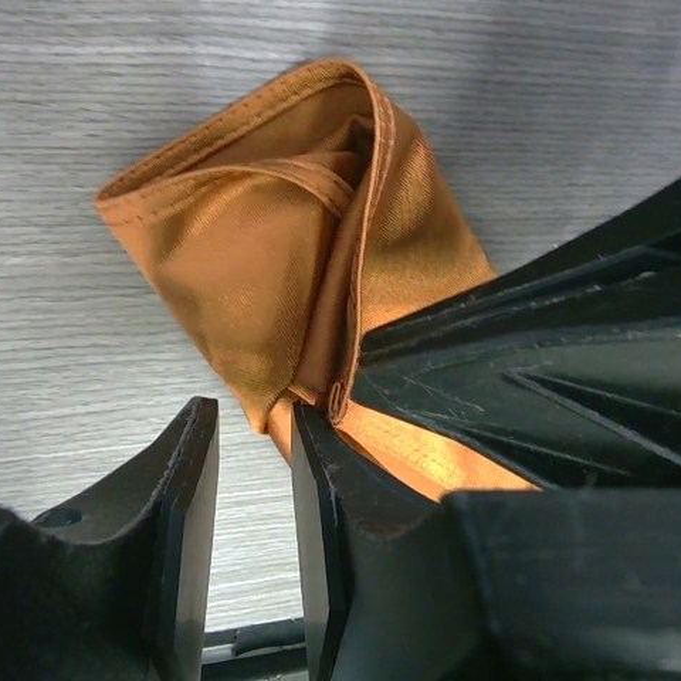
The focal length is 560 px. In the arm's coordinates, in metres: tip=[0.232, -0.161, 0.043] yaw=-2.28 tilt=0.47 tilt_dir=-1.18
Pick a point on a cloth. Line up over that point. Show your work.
Cloth: pixel (297, 226)
Where the gripper would land: (243, 387)
Gap right in the image: about 0.016 m
Gap up in the image: about 0.046 m
Image right, in the arm's axes = (cos(yaw), sin(yaw)) = (cos(-2.28), sin(-2.28)) = (-0.651, -0.759)
Image up, in the arm's axes = (-sin(yaw), cos(yaw)) = (0.759, -0.651)
Move = gap right * image right + gap up * image up = 0.016 * (-0.651, -0.759) + 0.046 * (0.759, -0.651) = (0.024, -0.042) m
Target = tip + move = (0.232, -0.161) + (0.024, -0.042) = (0.256, -0.203) m
Length of the move = sqrt(0.024^2 + (-0.042)^2) = 0.048 m
Lined up to begin with (within 0.02 m)? 0.048 >= 0.02, so no
